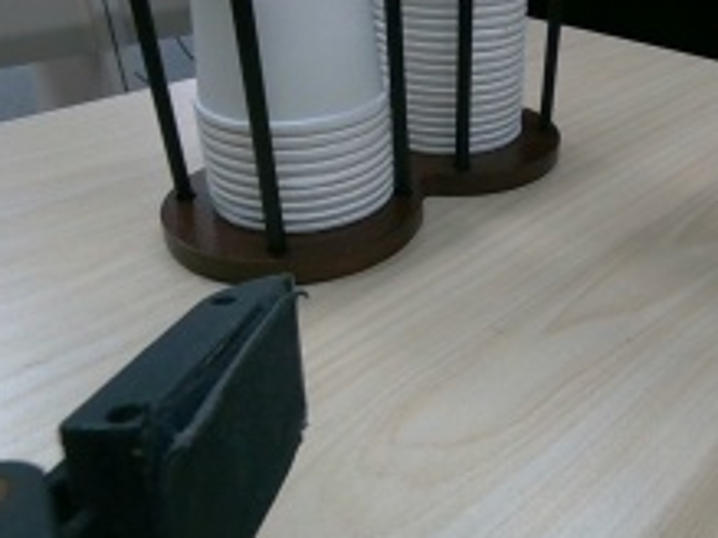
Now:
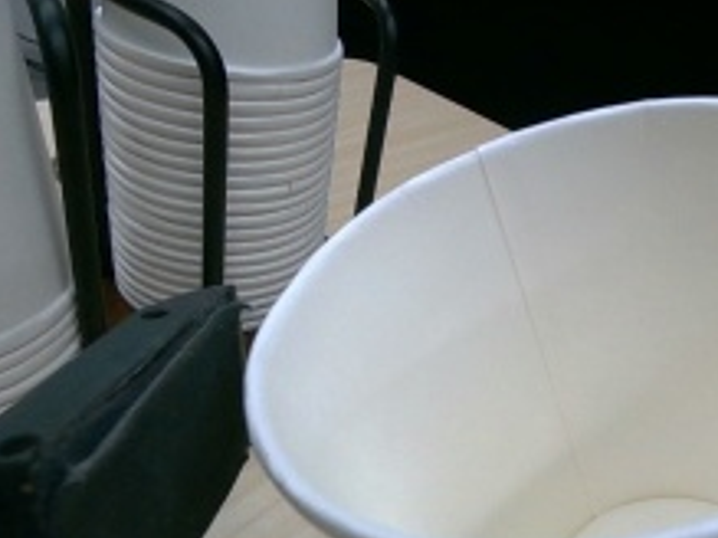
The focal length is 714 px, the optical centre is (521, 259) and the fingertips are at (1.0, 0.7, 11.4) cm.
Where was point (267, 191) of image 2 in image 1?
[493, 32]
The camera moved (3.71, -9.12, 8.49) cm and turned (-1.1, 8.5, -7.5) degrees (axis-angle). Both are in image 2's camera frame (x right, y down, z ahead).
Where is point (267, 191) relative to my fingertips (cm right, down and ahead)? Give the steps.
Match in image 1: (493, 32)
Lens distortion: small
Without the rotation = (493, 32) rotated by (1.1, -8.5, 7.5) degrees = (417, 5)
Parallax in y = 5 − 191 = -186 px
Pixels from centre = 5 − 259 = -254 px
Depth = (focal length × move down − pixels from centre × move ahead) / parallax = (714 × (-9.12) − (-254) × 8.49) / (-186) = (-6511.68 − (-2156.46)) / (-186) = -4355.22 / (-186) = 23.4 cm
Right of the camera = (x − centre x) × depth / focal length = (267 − 521) × 23.4 / 714 = -8.3 cm
Down from the camera = (y − centre y) × depth / focal length = (191 − 259) × 23.4 / 714 = -2.2 cm
From the fingertips = (right, down, depth) − fingertips = (-8.3, -2.2, 23.4) − (1.0, 0.7, 11.4) = (-9.3, -2.9, 12.0) cm
Between the fingers? no
